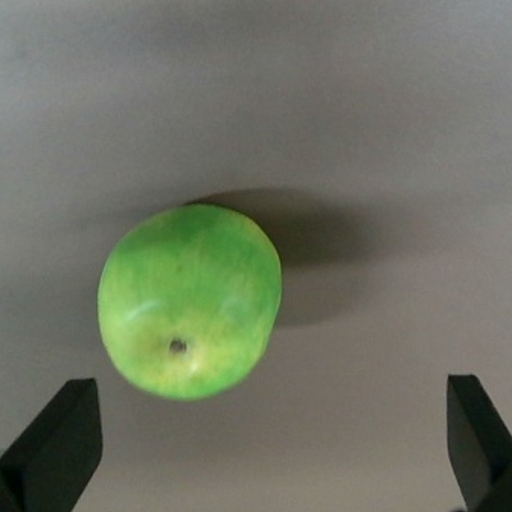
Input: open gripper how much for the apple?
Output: I'd put it at 7.5cm.
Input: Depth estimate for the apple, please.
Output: 23.1cm, roughly.
